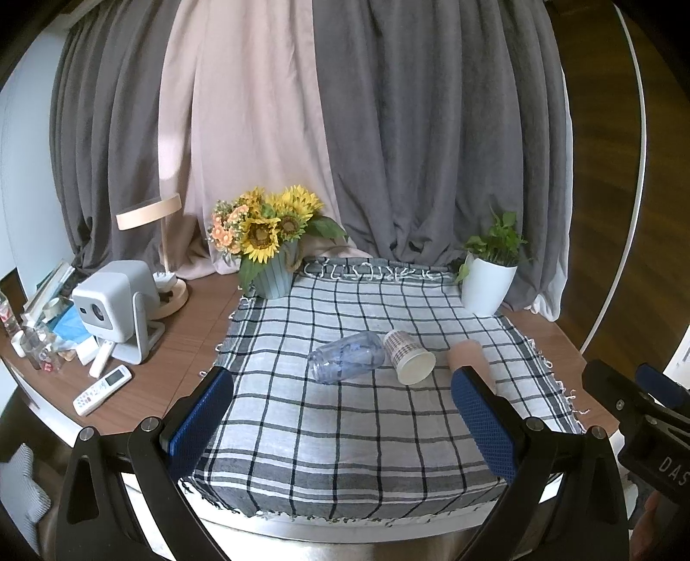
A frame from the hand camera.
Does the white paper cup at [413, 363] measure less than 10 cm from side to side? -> yes
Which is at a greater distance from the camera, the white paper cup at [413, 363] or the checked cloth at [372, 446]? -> the white paper cup
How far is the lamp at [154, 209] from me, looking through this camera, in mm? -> 443 mm
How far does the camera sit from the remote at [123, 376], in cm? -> 36 cm
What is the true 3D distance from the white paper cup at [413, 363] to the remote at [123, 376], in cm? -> 54 cm
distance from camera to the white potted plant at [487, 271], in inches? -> 21 in
